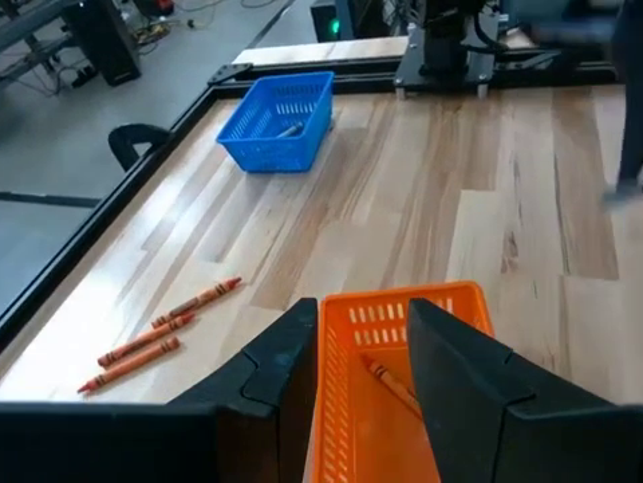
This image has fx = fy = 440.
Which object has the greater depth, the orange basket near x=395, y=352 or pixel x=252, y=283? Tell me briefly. Pixel x=252, y=283, it's more distant.
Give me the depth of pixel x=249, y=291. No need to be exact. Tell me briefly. Roughly 0.41 m.
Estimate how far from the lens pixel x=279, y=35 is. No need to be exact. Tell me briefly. I'd say 3.22 m.
